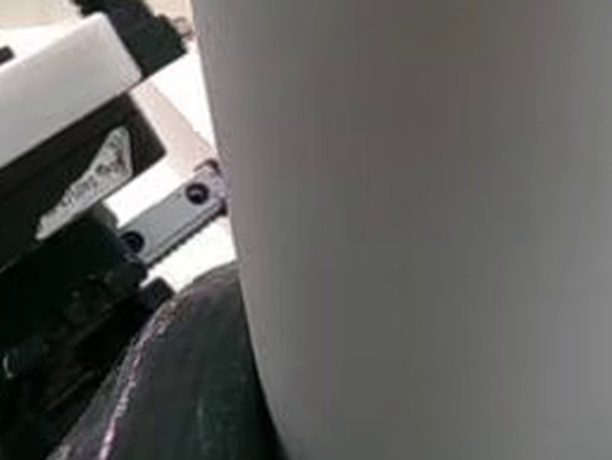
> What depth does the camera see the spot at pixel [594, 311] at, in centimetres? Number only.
6
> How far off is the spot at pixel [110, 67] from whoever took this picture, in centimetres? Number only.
16
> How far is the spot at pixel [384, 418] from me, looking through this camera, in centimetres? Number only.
6
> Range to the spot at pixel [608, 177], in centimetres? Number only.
5
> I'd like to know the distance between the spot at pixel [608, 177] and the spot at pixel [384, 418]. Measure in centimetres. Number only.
2
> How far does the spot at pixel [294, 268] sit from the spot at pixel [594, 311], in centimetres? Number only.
2
